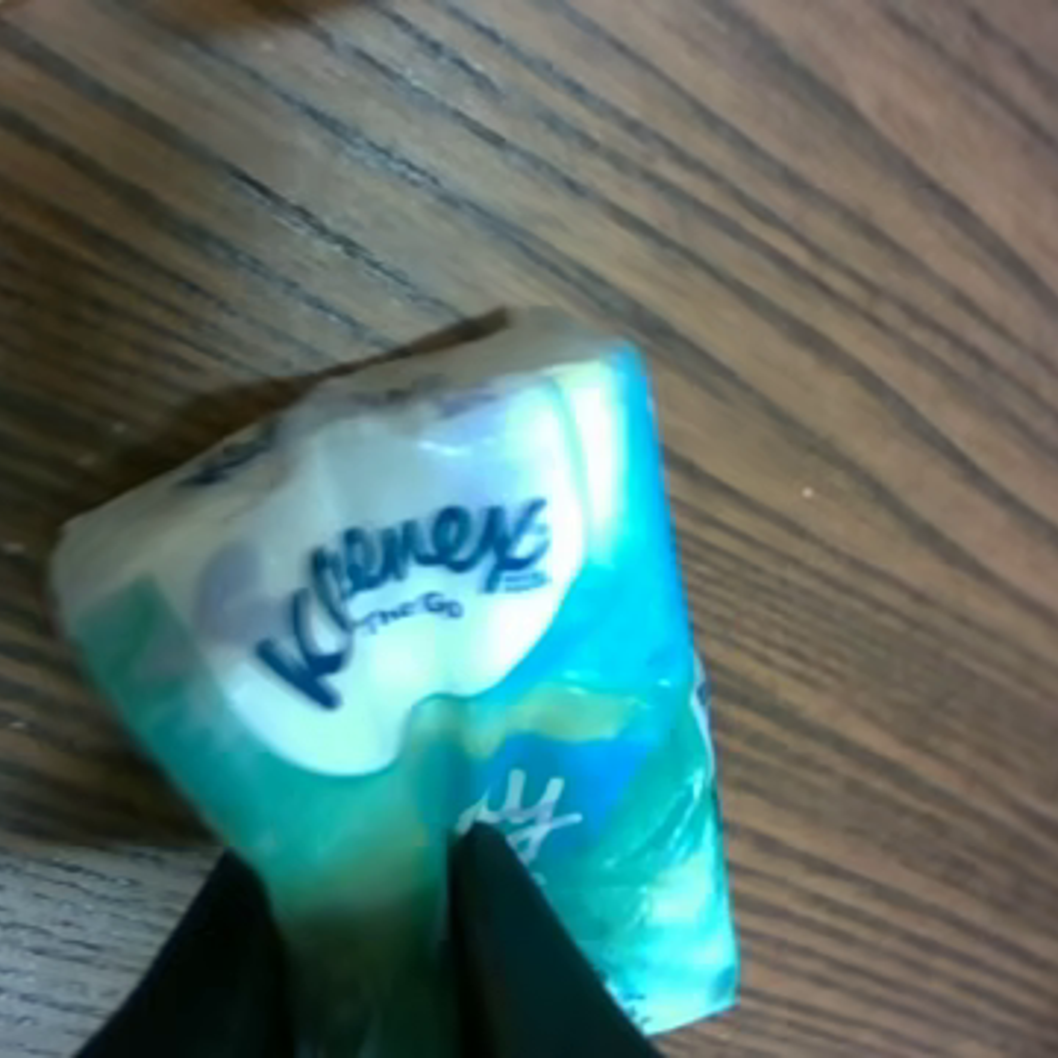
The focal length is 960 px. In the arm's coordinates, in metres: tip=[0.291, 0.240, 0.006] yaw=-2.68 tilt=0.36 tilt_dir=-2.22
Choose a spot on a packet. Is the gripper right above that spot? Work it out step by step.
Packet: pixel (374, 603)
Where the gripper would land: (401, 874)
Error right in the image ≈ -0.004 m
Error up in the image ≈ 0.031 m
Image right, in the arm's axes = (cos(yaw), sin(yaw)) = (cos(-2.68), sin(-2.68)) = (-0.895, -0.445)
Image up, in the arm's axes = (-sin(yaw), cos(yaw)) = (0.445, -0.895)
Move = error right × image right + error up × image up = -0.004 × (-0.895, -0.445) + 0.031 × (0.445, -0.895) = (0.017, -0.026) m
Goal = tip + move = (0.291, 0.240) + (0.017, -0.026) = (0.308, 0.214) m
Length of the move = √(0.017² + (-0.026)²) = 0.031 m
Lined up (within 0.02 m)? 0.031 ≥ 0.02, so no
